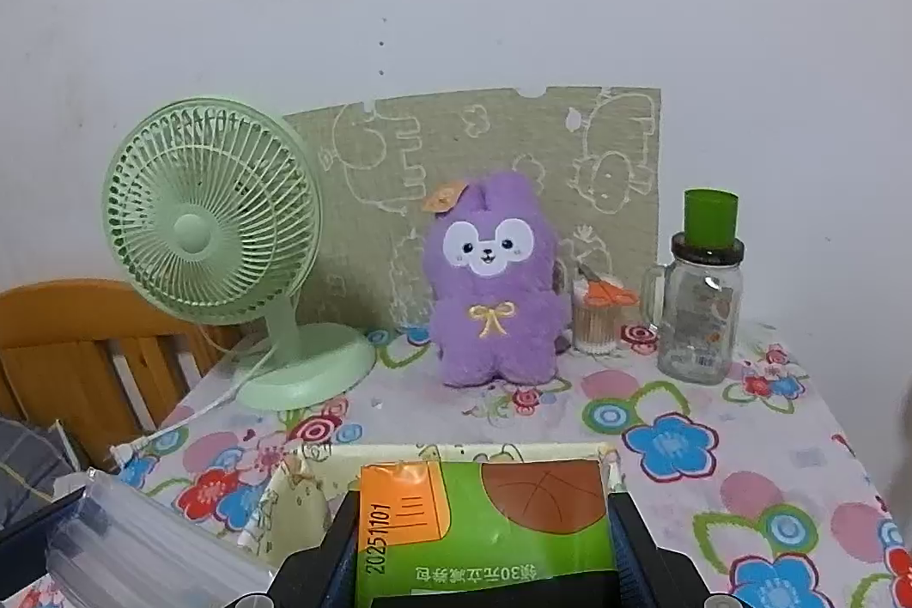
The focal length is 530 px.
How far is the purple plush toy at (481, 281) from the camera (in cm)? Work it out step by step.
Physical span ~ 12.1 cm
Edges: (432, 286), (552, 274)
Span in the image = sqrt((552 - 432)**2 + (286 - 274)**2) = 121 px
Distance from the camera = focal length * physical span / span in the image = 530 * 12.1 / 121 = 53.0 cm
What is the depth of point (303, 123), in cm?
54.3
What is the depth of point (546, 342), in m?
0.515
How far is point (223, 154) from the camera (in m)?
0.360
